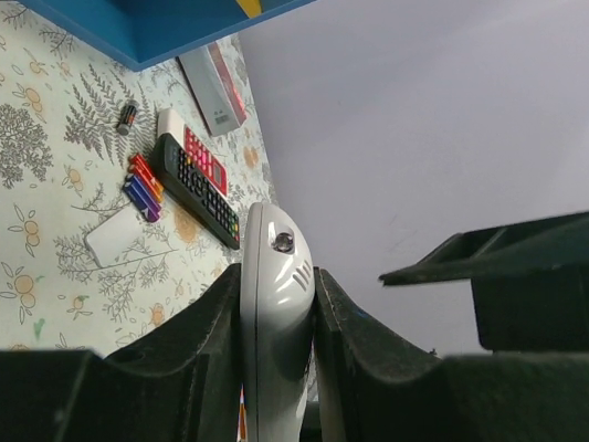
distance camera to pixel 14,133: 269 mm
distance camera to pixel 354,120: 829 mm
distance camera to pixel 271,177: 820 mm
